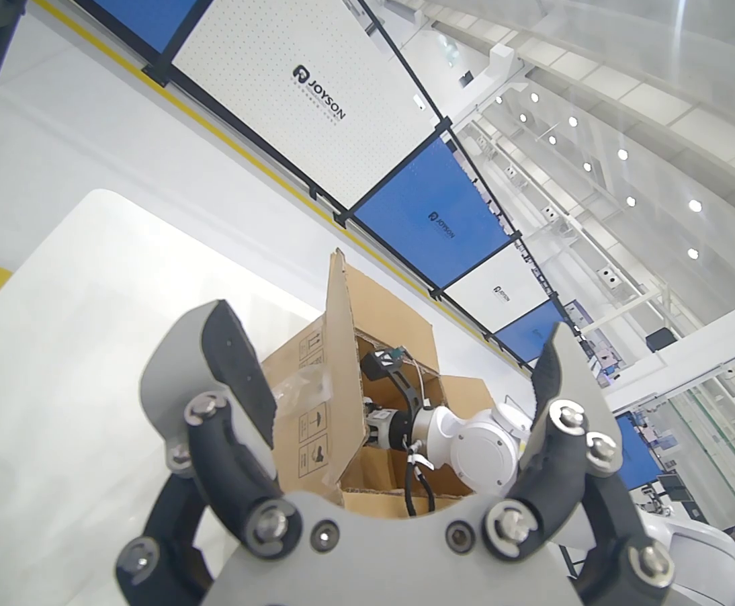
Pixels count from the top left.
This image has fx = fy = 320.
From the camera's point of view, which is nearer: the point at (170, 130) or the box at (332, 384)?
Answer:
the box at (332, 384)
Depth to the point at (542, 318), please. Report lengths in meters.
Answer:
3.98 metres
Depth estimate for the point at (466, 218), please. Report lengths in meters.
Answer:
2.87 metres
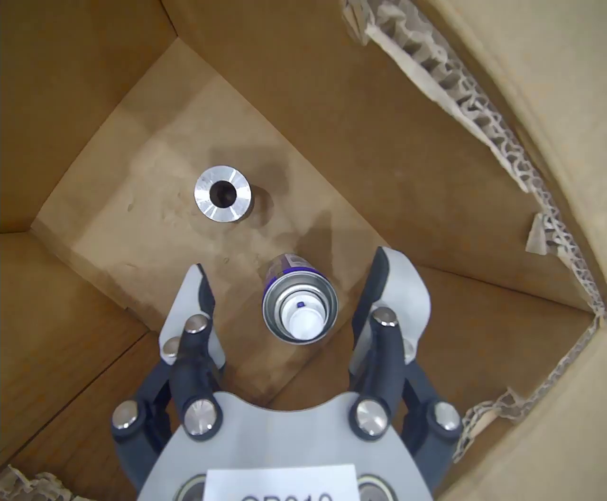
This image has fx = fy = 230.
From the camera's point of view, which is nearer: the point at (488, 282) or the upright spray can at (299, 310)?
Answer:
the upright spray can at (299, 310)
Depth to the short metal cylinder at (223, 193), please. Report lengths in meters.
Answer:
0.17 metres
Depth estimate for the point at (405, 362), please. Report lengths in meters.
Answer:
0.07 metres
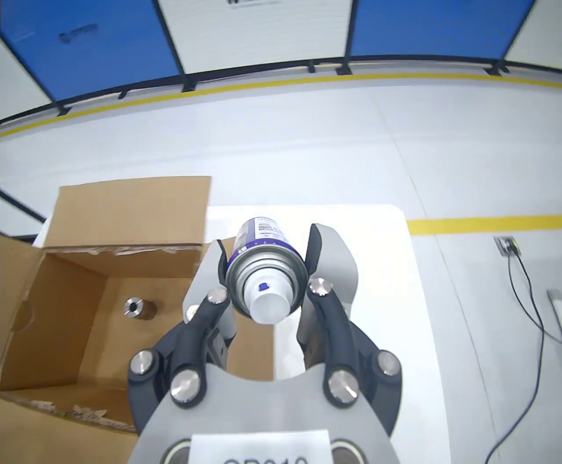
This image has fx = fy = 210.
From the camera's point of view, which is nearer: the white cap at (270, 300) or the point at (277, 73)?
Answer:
the white cap at (270, 300)
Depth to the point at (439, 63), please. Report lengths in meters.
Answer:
1.81 metres
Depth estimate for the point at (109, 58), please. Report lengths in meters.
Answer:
1.76 metres
